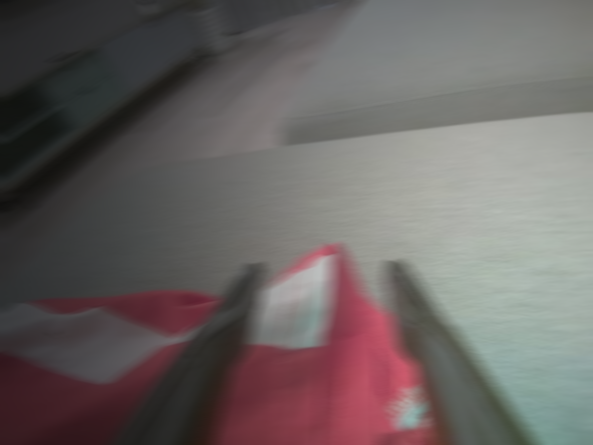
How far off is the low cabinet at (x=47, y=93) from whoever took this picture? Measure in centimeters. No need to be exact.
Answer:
Approx. 184 cm.
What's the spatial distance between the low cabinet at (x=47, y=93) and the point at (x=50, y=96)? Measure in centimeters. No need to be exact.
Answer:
Approx. 3 cm.
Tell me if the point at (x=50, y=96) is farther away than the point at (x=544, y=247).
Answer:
Yes.
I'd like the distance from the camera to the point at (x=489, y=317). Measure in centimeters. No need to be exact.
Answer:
Approx. 13 cm.
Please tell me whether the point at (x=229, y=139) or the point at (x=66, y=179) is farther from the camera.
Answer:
The point at (x=66, y=179).
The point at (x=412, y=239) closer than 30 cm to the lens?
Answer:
Yes.
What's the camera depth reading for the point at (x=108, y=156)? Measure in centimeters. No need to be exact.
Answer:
Approx. 194 cm.
